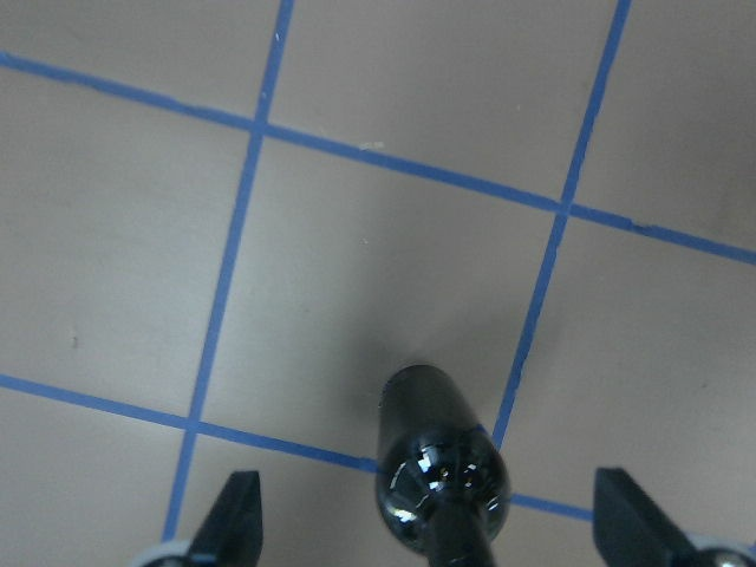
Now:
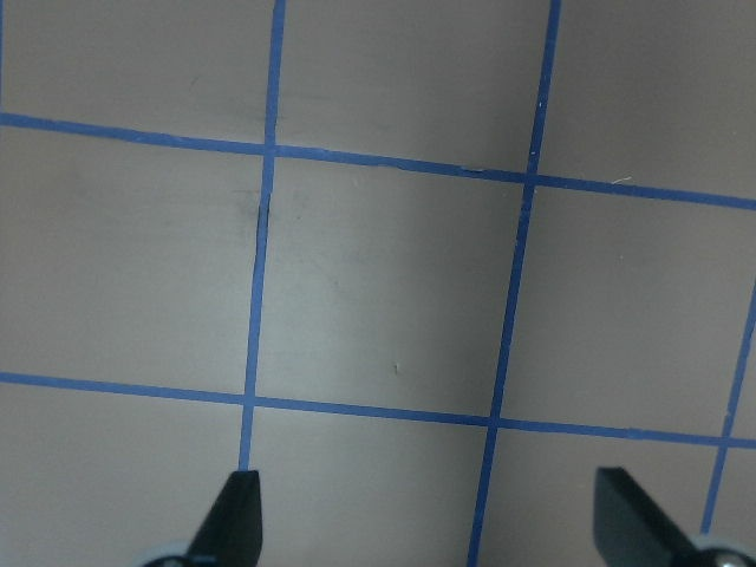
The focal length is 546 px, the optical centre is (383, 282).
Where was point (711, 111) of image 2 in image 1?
[487, 76]
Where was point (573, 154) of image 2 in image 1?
[314, 104]
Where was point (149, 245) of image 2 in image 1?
out of view
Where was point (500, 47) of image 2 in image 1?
out of view
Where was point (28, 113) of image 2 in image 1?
out of view
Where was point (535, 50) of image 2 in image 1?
out of view
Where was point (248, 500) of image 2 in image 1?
on the gripper
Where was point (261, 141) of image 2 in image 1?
out of view
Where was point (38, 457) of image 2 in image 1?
out of view
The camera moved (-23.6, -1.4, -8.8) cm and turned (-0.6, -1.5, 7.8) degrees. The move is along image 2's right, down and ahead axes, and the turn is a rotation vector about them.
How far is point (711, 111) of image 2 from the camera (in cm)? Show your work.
In image 1: (487, 76)
Lens distortion: small
Without the rotation = (487, 76) rotated by (0.6, 1.5, -7.8) degrees = (473, 55)
Disparity in x = 473 - 711 = -238 px
Pixels from centre = 473 - 383 = 90 px
Depth = (focal length · move right - pixels from centre · move ahead) / disparity = (546 · (-23.6) - 90 · (-8.8)) / (-238) = (-12885.6 - (-792)) / (-238) = -12093.6 / (-238) = 50.8 cm
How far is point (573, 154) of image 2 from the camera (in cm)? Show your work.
In image 1: (314, 104)
Lens distortion: small
Without the rotation = (314, 104) rotated by (0.6, 1.5, -7.8) degrees = (304, 108)
Disparity in x = 304 - 573 = -269 px
Pixels from centre = 304 - 383 = -79 px
Depth = (focal length · move right - pixels from centre · move ahead) / disparity = (546 · (-23.6) - (-79) · (-8.8)) / (-269) = (-12885.6 - 695.2) / (-269) = -13580.8 / (-269) = 50.5 cm
